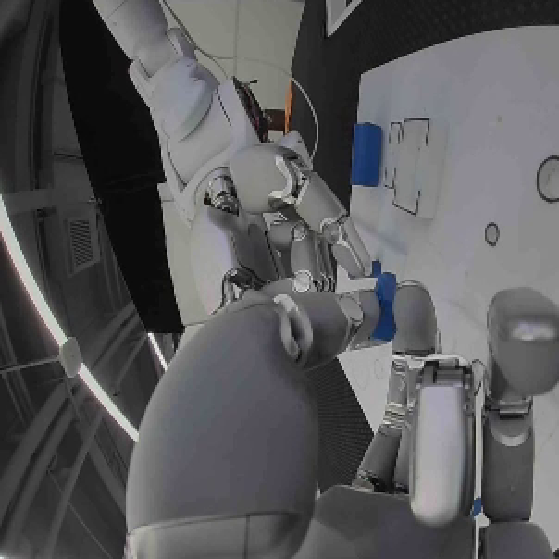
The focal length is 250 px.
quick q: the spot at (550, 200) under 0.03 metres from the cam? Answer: No.
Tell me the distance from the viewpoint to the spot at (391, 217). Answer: Close to 0.24 metres.
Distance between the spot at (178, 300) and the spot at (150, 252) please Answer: Close to 0.32 metres.
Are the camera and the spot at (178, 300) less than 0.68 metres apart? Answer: No.
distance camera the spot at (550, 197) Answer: Roughly 0.08 metres.
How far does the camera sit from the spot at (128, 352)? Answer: About 2.73 metres from the camera.
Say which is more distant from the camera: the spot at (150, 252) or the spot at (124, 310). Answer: The spot at (124, 310) is the more distant one.
